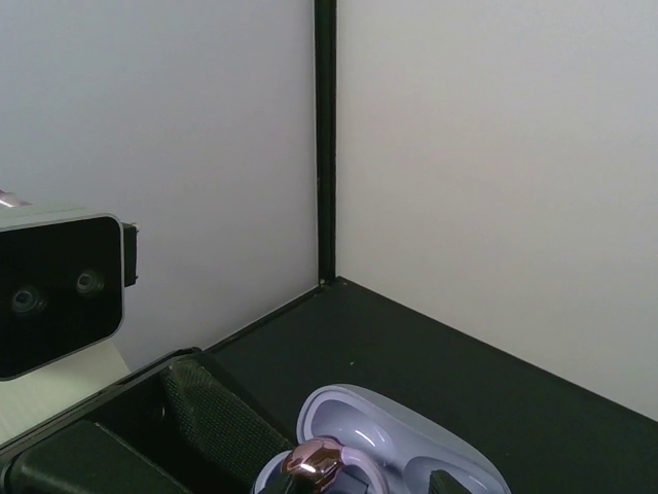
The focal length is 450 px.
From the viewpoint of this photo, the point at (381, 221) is 88.2 cm away.
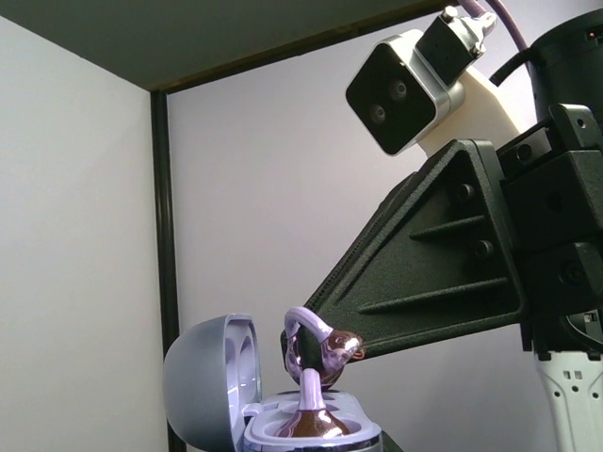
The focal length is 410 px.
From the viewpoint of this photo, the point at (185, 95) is 101.8 cm away.
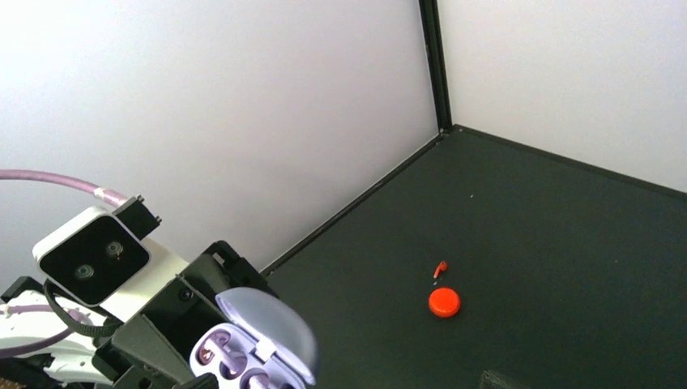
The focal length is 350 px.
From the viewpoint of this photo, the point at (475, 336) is 53.0 cm away.
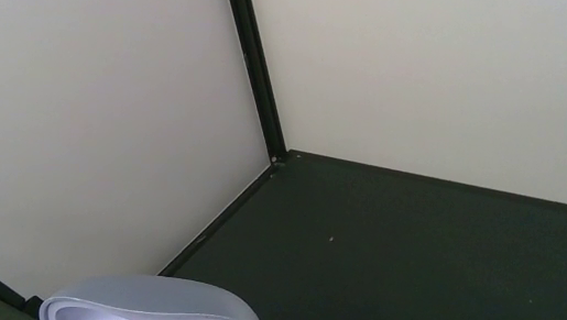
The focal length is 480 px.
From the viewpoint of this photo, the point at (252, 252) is 77.5 cm away.
